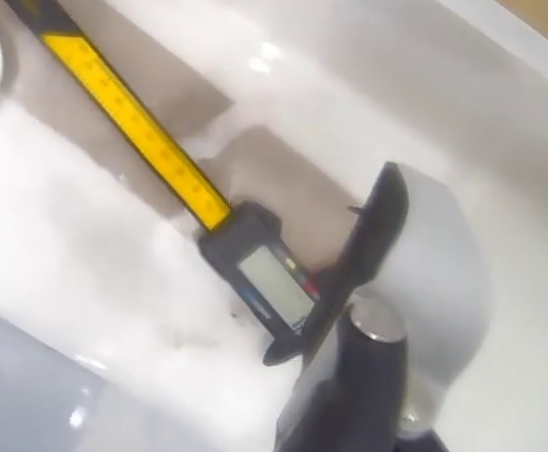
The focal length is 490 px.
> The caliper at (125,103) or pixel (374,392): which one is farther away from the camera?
The caliper at (125,103)
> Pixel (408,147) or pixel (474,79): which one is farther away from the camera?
Pixel (408,147)
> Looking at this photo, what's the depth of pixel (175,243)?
23 cm
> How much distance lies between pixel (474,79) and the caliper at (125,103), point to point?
12 cm
